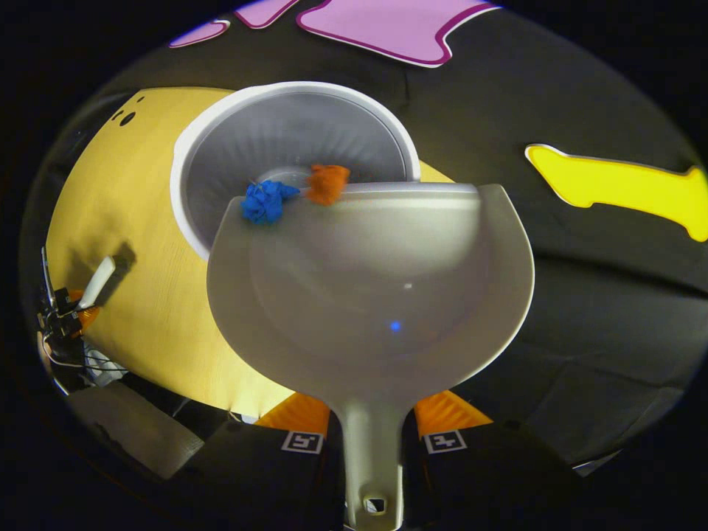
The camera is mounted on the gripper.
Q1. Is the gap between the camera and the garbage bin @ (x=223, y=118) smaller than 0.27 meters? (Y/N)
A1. Y

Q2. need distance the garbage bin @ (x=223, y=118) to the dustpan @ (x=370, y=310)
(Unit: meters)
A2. It's about 0.246 meters.

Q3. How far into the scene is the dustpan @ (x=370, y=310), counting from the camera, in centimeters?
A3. Around 16.0 centimeters.

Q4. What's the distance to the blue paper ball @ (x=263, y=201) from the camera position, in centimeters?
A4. 16.9 centimeters.

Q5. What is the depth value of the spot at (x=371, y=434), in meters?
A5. Depth: 0.077 meters.

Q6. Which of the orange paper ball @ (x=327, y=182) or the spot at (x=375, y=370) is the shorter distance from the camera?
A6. I'd say the spot at (x=375, y=370).

